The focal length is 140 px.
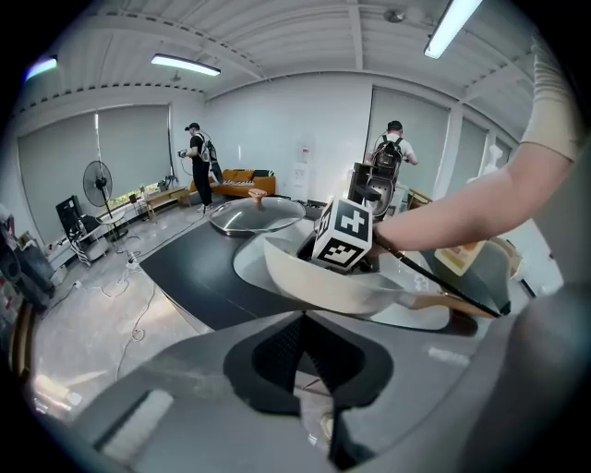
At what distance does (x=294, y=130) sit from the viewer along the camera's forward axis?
2341mm

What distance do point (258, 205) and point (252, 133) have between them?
3.273 m

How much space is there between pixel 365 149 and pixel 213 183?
335.3 cm

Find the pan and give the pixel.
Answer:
(322, 282)

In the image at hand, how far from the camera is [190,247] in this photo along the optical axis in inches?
10.75

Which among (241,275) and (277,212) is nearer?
(241,275)

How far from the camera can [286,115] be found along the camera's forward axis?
2.210 metres

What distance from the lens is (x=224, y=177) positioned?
3126 millimetres

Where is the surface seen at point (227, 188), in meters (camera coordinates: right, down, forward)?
(-1.580, -1.115, 2.782)

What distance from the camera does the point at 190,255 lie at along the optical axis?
25.1cm

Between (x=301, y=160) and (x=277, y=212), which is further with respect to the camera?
(x=301, y=160)

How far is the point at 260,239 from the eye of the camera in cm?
32.9

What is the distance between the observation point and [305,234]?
0.414 meters

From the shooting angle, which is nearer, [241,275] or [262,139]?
[241,275]

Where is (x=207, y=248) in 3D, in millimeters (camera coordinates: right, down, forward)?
(-201, 21, 272)

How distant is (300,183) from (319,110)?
145.2 cm

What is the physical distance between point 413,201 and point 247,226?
1.912m

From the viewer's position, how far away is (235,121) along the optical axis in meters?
2.540
